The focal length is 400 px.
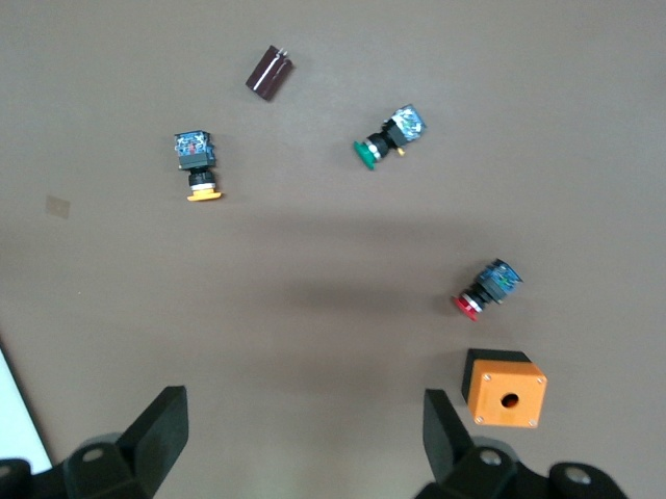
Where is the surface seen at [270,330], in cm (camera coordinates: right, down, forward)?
(-8.8, 10.6, 53.9)

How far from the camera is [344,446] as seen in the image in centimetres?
58.0

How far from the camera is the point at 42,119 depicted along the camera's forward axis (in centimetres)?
48.2

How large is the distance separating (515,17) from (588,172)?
7.73 inches

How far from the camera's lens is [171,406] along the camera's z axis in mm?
136

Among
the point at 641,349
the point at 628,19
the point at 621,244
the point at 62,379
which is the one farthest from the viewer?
the point at 62,379

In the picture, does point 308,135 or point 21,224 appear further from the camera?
point 21,224

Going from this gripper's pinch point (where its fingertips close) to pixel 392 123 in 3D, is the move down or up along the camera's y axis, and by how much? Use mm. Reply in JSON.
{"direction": "up", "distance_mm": 202}

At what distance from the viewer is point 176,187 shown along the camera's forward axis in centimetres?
49.7

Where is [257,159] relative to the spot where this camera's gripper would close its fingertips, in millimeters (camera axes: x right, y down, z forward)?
(-83, -170, 322)

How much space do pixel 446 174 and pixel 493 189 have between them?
60mm

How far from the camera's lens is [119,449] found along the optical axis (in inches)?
4.51

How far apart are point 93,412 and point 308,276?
0.383 meters

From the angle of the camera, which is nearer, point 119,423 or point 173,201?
point 173,201

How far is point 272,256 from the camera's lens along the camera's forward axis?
51.4 centimetres

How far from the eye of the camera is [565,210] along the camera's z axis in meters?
0.487

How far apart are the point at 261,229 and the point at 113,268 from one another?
20.6 centimetres

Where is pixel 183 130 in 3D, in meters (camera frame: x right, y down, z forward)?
(-0.182, -0.145, 0.480)

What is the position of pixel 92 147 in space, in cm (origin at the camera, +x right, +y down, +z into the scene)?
(-29.8, -12.7, 48.8)

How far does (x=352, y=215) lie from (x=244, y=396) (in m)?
0.298

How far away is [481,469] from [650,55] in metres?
0.537

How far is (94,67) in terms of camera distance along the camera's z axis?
0.465 metres

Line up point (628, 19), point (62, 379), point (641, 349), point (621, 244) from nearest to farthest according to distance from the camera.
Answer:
point (628, 19) → point (621, 244) → point (641, 349) → point (62, 379)

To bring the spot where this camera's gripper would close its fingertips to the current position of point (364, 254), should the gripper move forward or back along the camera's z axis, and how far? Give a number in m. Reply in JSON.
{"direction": "forward", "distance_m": 0.345}

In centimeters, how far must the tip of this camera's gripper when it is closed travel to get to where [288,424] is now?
45.5

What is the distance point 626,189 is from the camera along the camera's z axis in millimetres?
478
